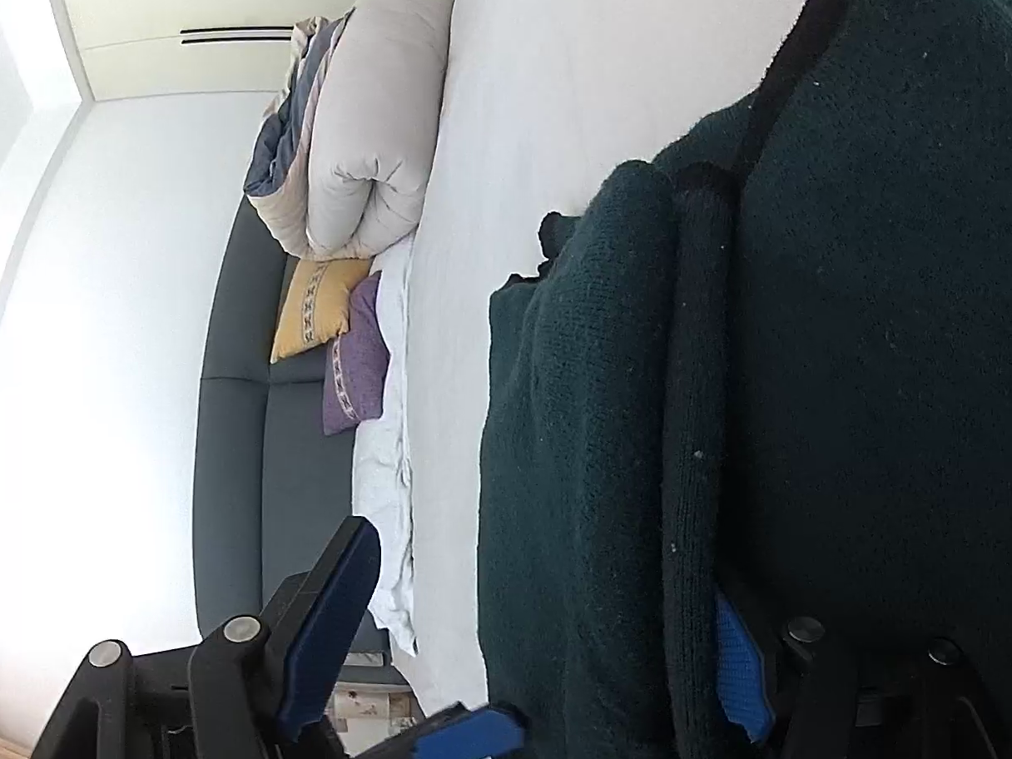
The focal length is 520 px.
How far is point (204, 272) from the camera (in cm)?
168.2
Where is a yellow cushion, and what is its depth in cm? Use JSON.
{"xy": [314, 310], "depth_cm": 135.4}
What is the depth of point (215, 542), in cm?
143.4
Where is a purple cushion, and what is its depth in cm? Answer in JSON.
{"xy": [359, 377], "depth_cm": 123.8}
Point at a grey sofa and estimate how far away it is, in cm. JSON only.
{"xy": [239, 439], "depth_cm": 150.7}
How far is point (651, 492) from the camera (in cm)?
10.8
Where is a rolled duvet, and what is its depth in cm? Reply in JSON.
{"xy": [364, 131], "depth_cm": 89.9}
